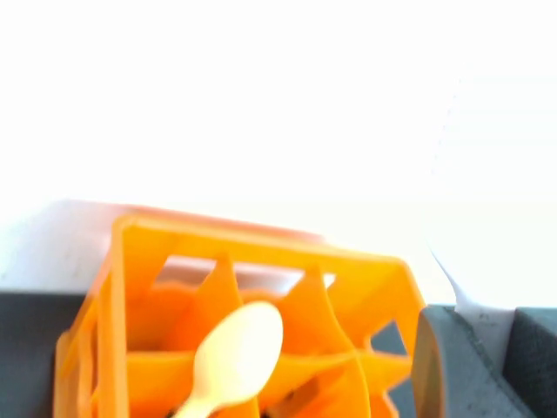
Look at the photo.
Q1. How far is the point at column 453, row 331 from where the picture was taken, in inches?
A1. approximately 3.9 in

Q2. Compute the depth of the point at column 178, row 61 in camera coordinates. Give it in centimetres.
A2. approximately 27.4 cm

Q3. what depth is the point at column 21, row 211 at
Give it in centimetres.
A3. approximately 32.6 cm

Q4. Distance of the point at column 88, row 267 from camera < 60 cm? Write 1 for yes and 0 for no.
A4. 1

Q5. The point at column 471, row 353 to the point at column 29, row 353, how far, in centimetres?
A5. approximately 34.3 cm

